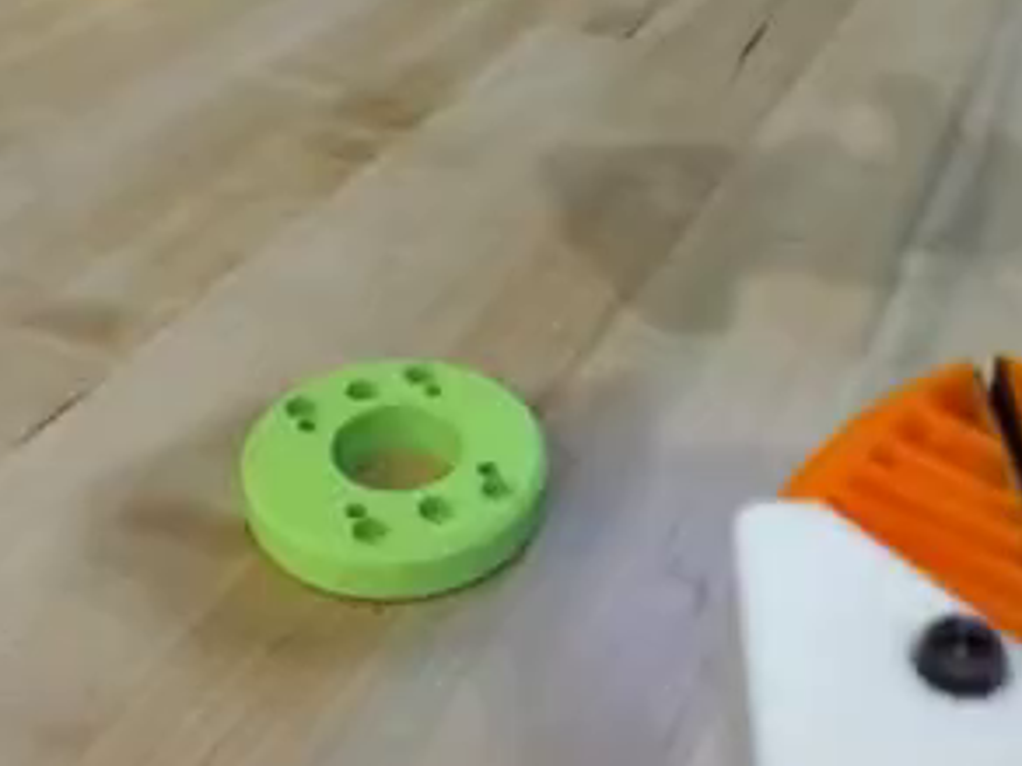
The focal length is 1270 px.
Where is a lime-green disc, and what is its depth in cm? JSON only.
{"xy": [393, 456], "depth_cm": 39.4}
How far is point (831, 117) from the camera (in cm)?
61.6
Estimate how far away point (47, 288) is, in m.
0.45
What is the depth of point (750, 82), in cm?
63.4
